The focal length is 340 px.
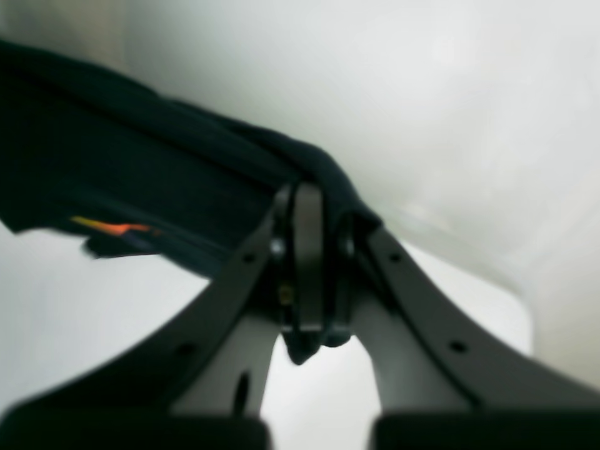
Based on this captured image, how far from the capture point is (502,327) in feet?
1.85

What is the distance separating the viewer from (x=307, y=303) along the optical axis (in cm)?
9.6

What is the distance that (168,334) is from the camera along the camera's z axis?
0.203ft

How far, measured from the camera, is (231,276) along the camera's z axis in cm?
8.0

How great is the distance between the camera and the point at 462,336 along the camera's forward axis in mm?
58

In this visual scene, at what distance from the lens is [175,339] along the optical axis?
0.198ft

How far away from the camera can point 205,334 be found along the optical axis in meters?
0.06

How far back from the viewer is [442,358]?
0.05 meters

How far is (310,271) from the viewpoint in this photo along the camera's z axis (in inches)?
3.68
